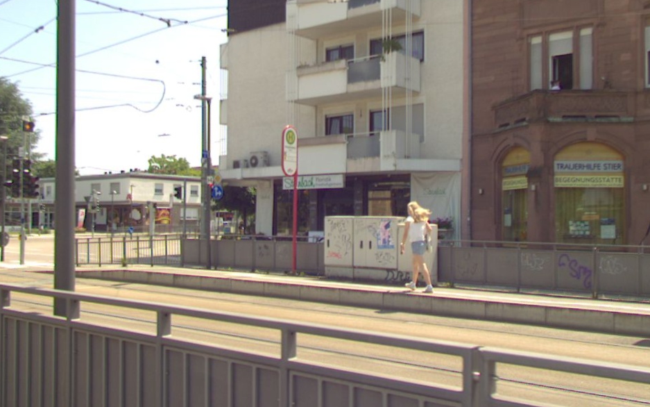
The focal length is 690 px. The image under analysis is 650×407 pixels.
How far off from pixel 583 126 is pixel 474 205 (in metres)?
4.71

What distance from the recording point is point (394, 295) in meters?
12.7

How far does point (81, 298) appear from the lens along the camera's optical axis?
12.6 m

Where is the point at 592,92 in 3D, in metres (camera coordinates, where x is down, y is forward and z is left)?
(-3.29, 21.78, -8.18)

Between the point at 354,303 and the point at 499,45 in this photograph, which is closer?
the point at 354,303

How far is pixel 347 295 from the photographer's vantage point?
13.3 meters

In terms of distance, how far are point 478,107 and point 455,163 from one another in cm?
207

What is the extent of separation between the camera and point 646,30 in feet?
71.2

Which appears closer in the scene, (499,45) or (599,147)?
(599,147)

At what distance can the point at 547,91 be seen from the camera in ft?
71.4

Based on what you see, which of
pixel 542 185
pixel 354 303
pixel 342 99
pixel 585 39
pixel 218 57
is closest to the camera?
pixel 354 303

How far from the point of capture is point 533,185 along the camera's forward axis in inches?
846

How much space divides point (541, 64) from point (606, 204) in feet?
16.2

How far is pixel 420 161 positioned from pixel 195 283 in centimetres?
1160

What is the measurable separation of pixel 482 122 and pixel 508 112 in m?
1.35

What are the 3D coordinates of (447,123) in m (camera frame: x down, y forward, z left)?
(-2.81, 25.49, -4.42)

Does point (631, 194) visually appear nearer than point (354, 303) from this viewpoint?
No

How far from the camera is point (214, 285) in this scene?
15.4 m

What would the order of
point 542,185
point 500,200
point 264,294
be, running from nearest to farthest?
point 264,294 → point 542,185 → point 500,200

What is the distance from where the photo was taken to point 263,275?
47.5 ft

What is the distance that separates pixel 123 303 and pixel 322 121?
59.5 ft

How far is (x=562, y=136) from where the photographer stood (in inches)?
855

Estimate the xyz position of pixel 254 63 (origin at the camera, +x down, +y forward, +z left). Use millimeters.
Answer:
(-6199, 31491, 3253)
